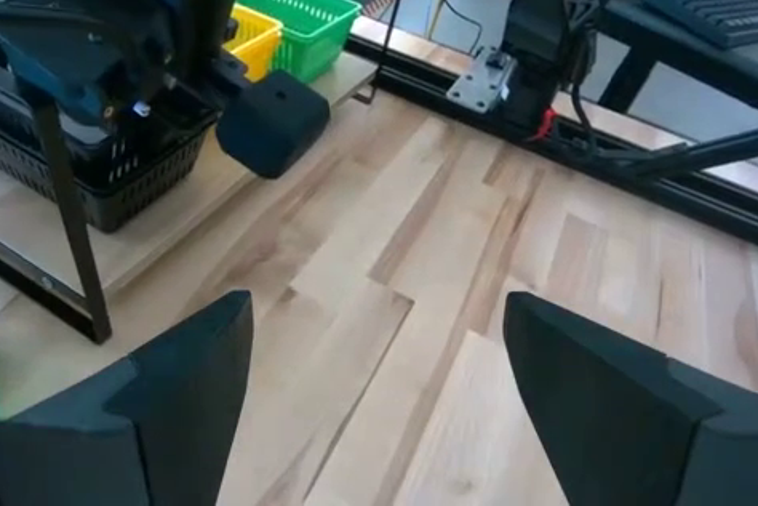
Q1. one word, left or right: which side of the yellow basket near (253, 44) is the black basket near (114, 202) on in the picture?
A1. left

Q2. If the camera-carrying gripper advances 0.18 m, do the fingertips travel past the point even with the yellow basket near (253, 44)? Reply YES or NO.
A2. NO

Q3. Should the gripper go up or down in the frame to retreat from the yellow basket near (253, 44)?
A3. down

